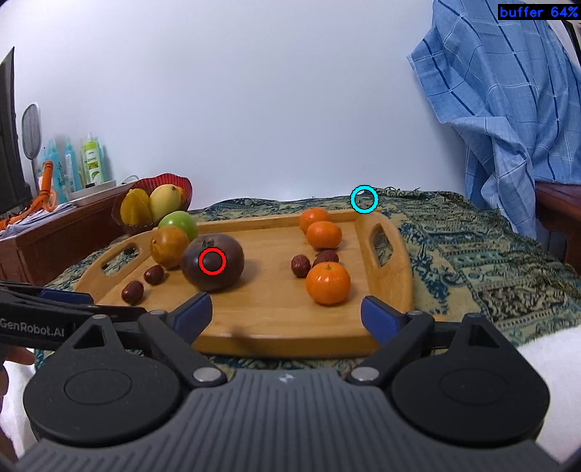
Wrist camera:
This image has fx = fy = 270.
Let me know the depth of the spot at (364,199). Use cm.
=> 58.5 cm.
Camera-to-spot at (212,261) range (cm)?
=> 24.6 cm.
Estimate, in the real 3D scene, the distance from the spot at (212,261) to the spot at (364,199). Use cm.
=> 42.8 cm.
